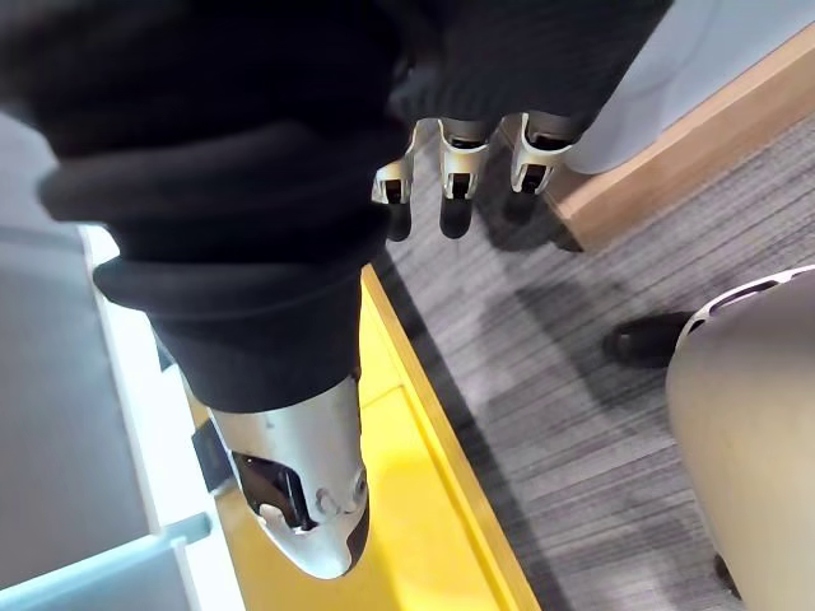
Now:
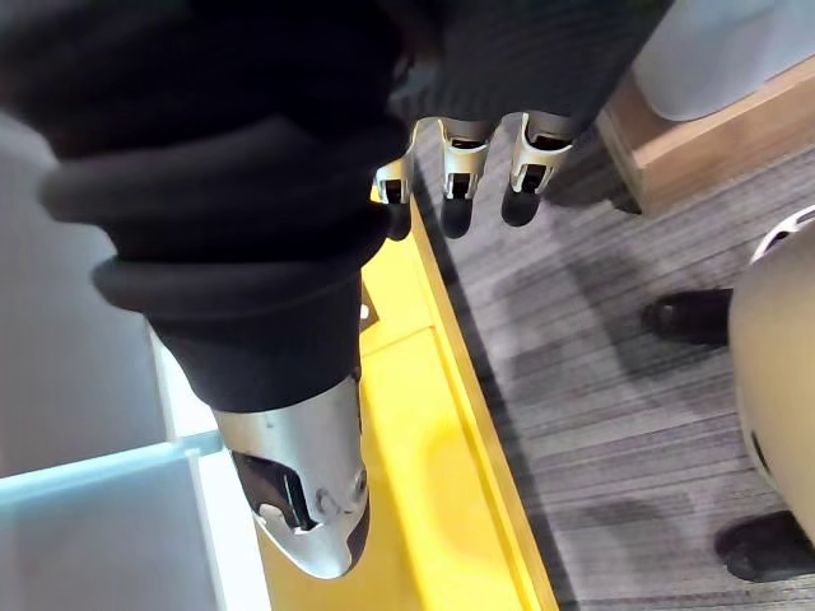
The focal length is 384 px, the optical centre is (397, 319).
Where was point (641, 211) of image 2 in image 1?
[583, 249]
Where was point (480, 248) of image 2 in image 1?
[442, 298]
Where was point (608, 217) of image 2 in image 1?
[553, 257]
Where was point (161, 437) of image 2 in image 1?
[143, 530]
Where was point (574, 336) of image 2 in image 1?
[544, 373]
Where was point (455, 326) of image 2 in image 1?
[424, 381]
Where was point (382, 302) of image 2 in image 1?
hidden
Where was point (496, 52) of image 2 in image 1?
on the gripper
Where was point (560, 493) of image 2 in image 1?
[557, 535]
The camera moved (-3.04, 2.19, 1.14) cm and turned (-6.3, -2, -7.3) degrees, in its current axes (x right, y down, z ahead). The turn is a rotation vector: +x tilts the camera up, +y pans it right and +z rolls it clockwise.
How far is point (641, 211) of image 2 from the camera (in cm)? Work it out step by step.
Match in image 1: (583, 249)
Lens distortion: small
Without the rotation = (583, 249) rotated by (6.3, 2, 7.3) degrees = (615, 229)
Parallax in x = 615 − 641 = -26 px
Pixels from centre = 615 − 397 = 218 px
Depth = (focal length × move right − pixels from centre × move ahead) ÷ parallax = (384 × (-3.04) − 218 × 1.14) ÷ (-26) = (-1167.36 − 248.52) ÷ (-26) = -1415.88 ÷ (-26) = 54.5 cm
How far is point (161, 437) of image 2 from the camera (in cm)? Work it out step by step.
Match in image 1: (143, 530)
Lens distortion: small
Without the rotation = (143, 530) rotated by (6.3, 2, 7.3) degrees = (153, 444)
Parallax in x = 153 − 161 = -8 px, too small to triangulate
Depth ≈ 89.9 cm
